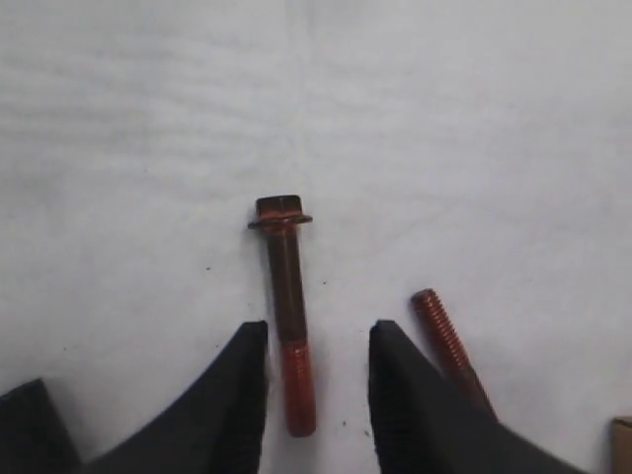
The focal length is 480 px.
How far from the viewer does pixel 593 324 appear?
18.8cm

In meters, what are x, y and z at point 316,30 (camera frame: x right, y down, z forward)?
(-0.002, -0.065, 0.172)

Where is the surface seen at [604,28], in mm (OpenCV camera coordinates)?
(116, -77, 200)

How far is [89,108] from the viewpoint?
6.00 inches

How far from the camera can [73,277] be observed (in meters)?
0.147

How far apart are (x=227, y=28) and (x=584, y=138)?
0.143 metres

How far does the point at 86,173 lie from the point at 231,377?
0.097 m

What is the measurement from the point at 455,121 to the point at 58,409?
0.162m

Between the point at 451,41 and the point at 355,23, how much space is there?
0.125 ft

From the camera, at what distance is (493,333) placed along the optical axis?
0.178 m

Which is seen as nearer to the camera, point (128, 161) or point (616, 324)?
point (128, 161)

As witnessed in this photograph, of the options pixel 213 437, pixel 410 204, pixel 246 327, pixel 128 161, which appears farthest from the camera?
pixel 410 204

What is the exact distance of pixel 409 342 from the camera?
0.319ft

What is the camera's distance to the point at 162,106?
158mm

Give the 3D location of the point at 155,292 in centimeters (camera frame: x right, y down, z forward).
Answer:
(-5.2, 2.5, 15.2)

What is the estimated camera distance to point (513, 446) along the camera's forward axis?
0.067m

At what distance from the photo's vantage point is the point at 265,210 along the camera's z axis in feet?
0.515

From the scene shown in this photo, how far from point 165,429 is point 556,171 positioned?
17.2 cm

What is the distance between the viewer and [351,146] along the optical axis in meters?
0.171

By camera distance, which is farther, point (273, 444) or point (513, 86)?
point (513, 86)

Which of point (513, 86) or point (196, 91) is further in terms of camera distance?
point (513, 86)

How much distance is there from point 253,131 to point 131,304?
0.068 m

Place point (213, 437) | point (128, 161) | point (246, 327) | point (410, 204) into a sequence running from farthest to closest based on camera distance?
point (410, 204)
point (128, 161)
point (246, 327)
point (213, 437)
